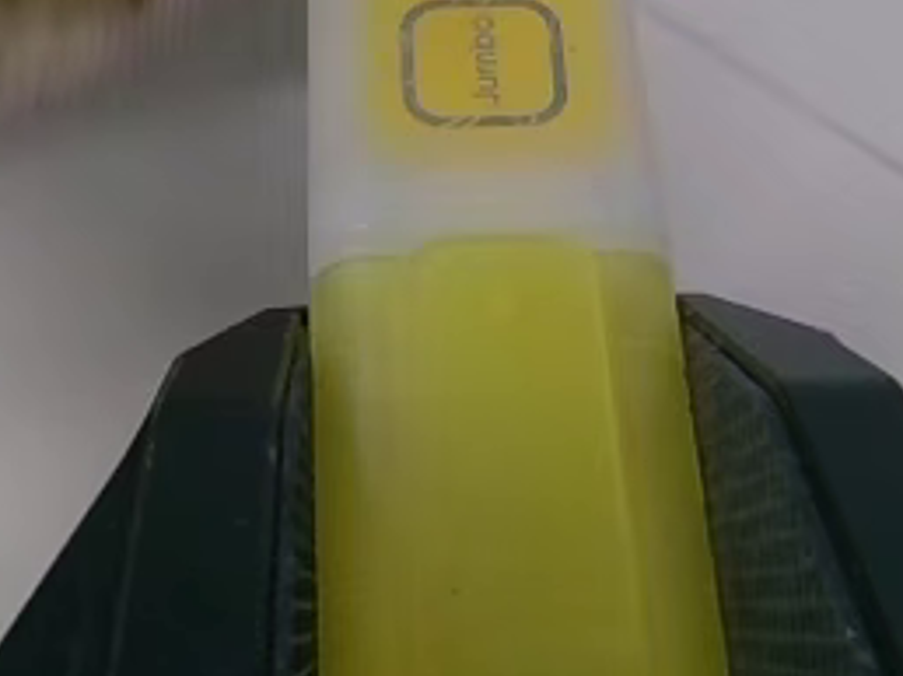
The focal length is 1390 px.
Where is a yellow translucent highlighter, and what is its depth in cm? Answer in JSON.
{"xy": [519, 590], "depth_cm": 8.2}
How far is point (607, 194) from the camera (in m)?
0.095
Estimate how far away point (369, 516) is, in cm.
8.5
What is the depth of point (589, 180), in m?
0.096
